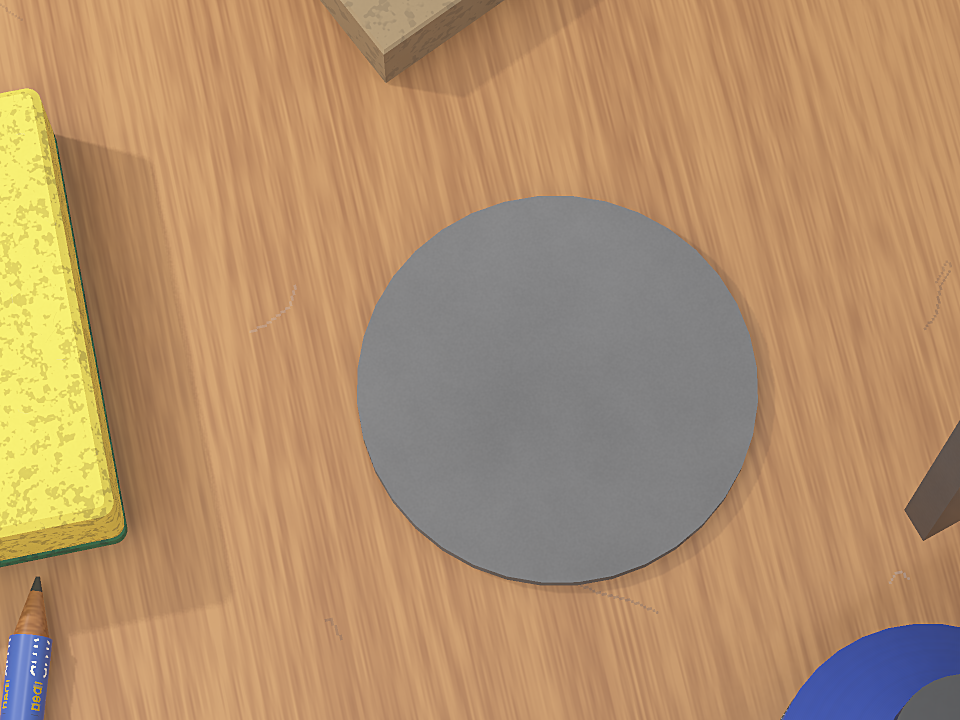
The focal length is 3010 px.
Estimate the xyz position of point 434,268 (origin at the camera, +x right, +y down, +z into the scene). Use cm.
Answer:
(-1.2, -2.3, 76.8)

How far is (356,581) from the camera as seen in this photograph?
750mm

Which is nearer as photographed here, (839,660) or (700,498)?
(839,660)

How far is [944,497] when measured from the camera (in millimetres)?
622

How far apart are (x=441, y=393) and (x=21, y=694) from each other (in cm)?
12.8

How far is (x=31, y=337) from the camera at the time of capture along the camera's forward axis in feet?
2.402

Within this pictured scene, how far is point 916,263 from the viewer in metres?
0.773

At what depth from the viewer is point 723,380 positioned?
76.0 cm

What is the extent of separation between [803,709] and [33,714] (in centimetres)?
20.3

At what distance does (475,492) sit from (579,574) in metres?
0.033

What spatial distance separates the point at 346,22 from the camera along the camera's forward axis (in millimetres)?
780

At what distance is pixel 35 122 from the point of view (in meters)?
0.747

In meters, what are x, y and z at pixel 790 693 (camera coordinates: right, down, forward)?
(0.077, 0.082, 0.742)

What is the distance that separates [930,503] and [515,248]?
0.170 m

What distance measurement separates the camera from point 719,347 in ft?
2.501

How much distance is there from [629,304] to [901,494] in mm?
84

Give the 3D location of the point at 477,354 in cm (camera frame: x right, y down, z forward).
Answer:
(-0.1, -0.1, 76.2)

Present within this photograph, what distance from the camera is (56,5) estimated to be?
0.791 metres

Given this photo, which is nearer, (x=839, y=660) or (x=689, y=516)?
(x=839, y=660)

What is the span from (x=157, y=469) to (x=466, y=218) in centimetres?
10.2
